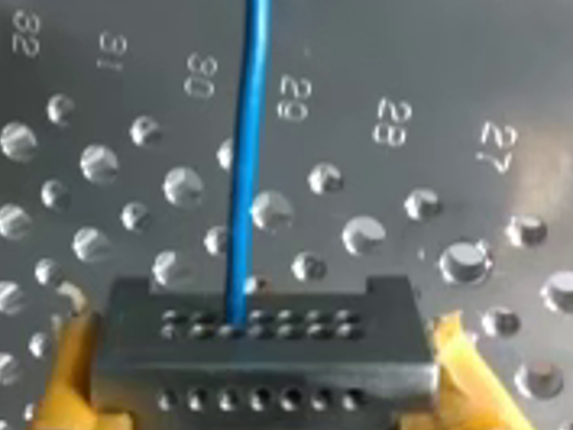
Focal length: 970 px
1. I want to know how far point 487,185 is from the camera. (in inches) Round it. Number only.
7
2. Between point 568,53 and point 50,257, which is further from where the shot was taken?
point 50,257
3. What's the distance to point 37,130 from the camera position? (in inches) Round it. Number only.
8
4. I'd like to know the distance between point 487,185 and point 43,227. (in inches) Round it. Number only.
4
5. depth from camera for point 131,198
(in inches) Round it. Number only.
8
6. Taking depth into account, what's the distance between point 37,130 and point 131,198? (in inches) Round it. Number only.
1
